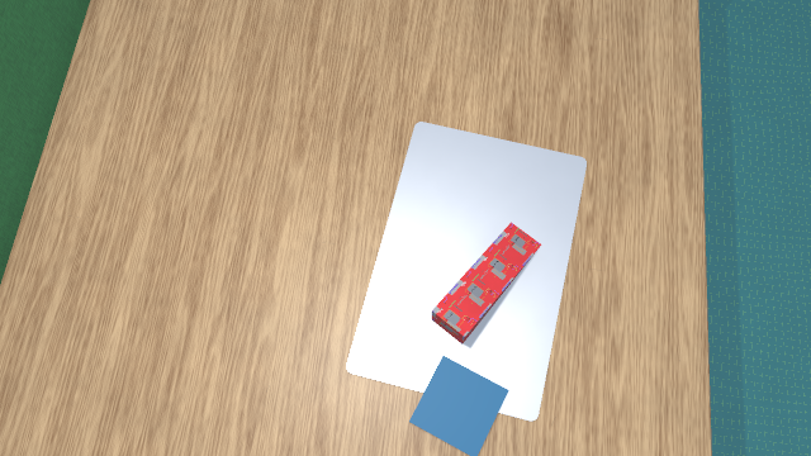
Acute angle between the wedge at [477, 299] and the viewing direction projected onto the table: 44°
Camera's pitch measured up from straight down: 19°
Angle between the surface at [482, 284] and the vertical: 72°
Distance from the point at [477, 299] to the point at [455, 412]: 6 inches
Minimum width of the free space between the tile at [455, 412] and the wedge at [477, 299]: 1 inch
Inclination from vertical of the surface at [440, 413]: 90°
